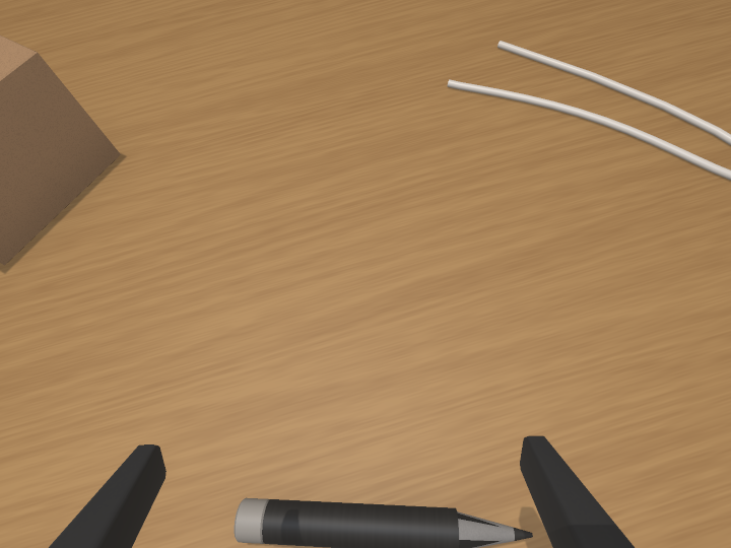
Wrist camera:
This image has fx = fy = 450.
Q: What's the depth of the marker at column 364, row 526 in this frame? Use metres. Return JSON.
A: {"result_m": 0.204}
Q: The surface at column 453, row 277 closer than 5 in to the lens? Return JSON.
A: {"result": false}
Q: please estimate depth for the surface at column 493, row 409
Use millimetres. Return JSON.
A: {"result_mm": 240}
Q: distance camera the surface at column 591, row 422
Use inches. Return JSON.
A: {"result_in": 9.2}
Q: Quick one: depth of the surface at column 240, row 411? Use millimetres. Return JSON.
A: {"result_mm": 250}
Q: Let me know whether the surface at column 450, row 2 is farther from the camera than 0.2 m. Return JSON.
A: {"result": true}
